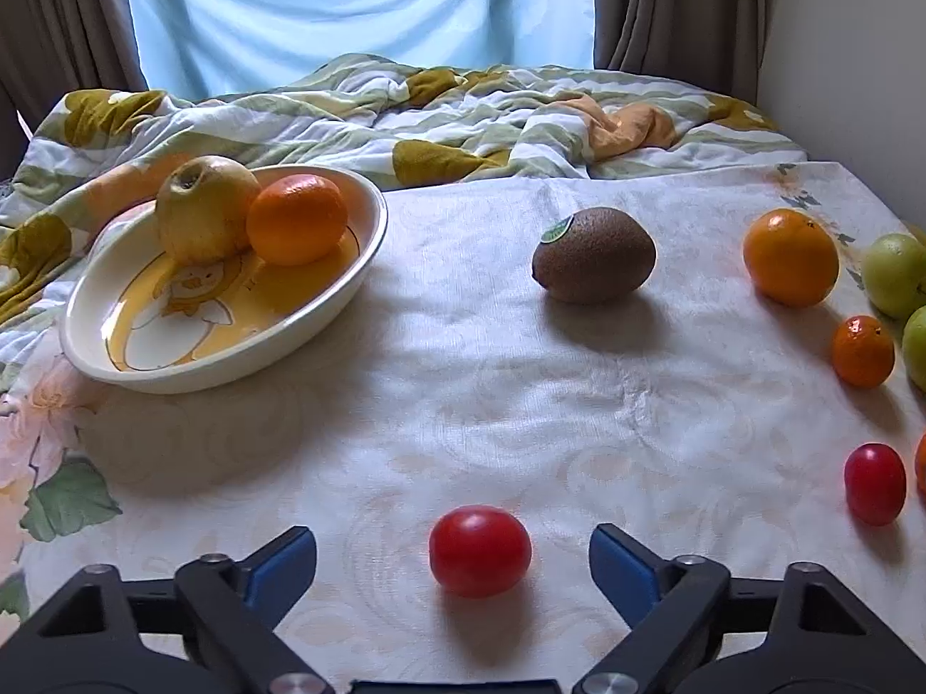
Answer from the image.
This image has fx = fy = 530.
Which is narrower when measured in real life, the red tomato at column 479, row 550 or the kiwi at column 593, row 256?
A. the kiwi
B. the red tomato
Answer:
B
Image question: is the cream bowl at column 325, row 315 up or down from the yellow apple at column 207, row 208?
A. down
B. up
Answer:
A
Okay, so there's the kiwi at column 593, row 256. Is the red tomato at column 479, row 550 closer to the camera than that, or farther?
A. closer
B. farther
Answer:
A
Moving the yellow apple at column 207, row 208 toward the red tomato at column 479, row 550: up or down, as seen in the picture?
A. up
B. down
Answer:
B
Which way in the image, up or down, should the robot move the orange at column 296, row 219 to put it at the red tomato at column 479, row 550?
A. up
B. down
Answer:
B
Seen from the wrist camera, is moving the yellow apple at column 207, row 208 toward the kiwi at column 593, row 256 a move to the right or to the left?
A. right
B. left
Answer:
A
